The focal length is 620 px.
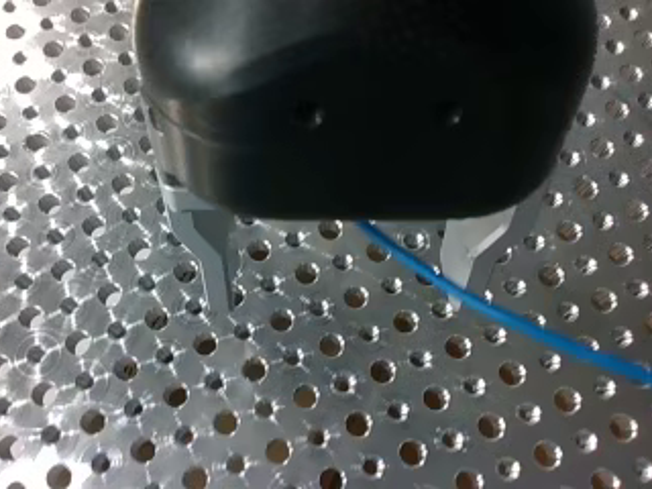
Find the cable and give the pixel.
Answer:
(553, 337)

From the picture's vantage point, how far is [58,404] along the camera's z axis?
0.21 metres

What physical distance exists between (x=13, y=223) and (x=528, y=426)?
20.0cm

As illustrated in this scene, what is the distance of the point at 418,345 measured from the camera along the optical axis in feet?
0.72

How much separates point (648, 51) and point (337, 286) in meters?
0.17

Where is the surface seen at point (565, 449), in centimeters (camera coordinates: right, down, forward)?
(8.0, 6.8, 20.9)

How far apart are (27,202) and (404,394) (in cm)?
15.8

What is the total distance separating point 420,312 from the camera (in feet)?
0.74

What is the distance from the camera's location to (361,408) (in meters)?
0.21

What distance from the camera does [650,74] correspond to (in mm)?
267

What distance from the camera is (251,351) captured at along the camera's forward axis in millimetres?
216

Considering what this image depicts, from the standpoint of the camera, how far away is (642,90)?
0.26 m

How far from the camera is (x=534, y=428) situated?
211 millimetres

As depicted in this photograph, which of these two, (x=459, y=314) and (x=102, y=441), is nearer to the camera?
(x=102, y=441)

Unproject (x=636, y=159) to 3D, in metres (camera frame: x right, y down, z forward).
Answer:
(0.122, -0.033, 0.252)

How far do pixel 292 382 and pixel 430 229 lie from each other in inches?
3.07
